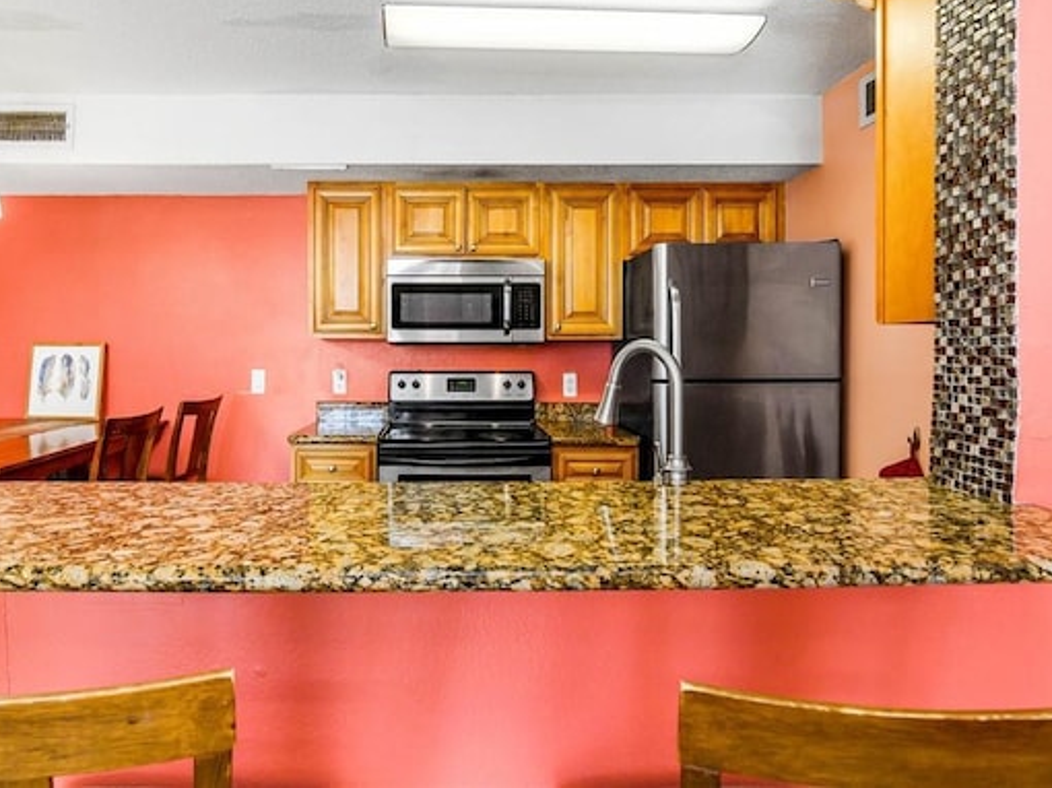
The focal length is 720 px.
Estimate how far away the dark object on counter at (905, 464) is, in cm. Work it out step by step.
Edges: (914, 428), (914, 478)
Physical size ≈ 15.6 cm
Apparent size = 478 - 428 = 50 px
Distance = focal length × physical size / apparent size = 720 × 15.6 / 50 = 224.6 cm
